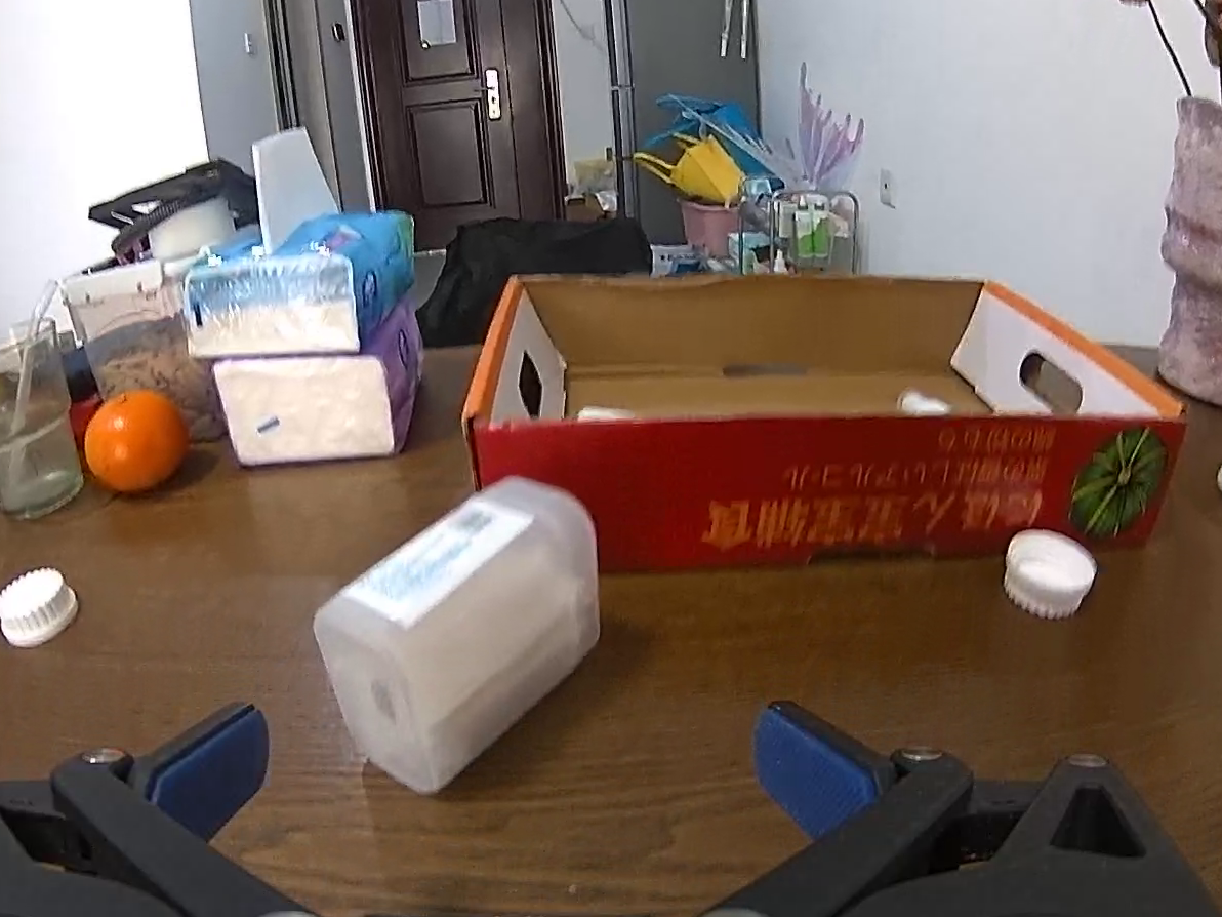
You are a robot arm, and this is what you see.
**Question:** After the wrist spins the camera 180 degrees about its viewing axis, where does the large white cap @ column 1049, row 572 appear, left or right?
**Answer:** left

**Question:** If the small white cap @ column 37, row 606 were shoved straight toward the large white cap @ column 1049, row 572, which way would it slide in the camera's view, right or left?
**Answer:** right

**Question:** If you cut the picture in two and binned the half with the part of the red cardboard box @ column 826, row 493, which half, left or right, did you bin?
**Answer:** right

